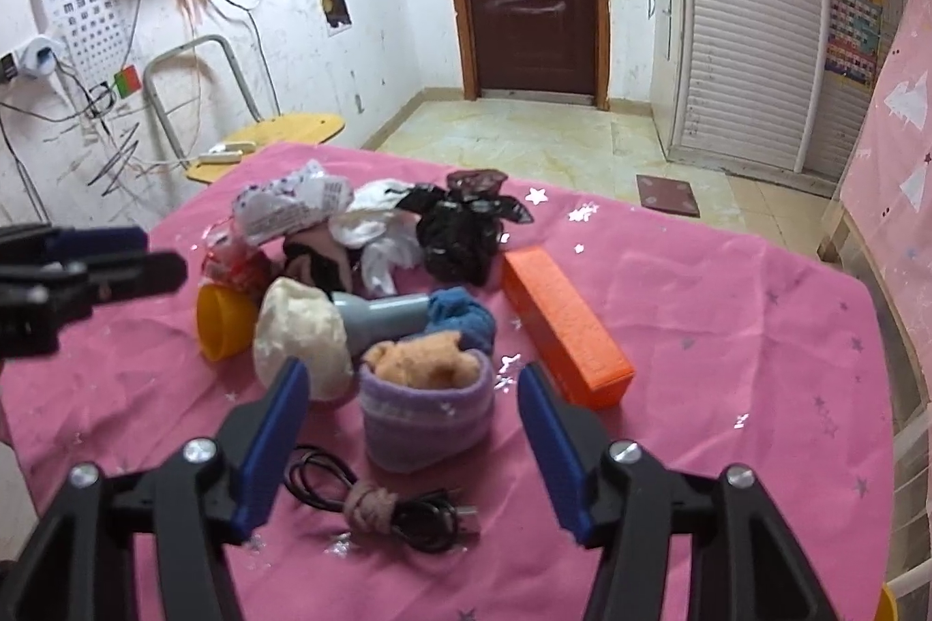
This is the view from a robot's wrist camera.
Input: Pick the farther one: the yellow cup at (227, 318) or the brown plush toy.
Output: the yellow cup
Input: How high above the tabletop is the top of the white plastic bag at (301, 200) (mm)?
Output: about 73 mm
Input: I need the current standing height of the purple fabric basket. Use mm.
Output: about 38 mm
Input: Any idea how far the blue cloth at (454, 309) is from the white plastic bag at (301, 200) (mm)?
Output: about 91 mm
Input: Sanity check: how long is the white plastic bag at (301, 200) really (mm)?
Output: about 61 mm
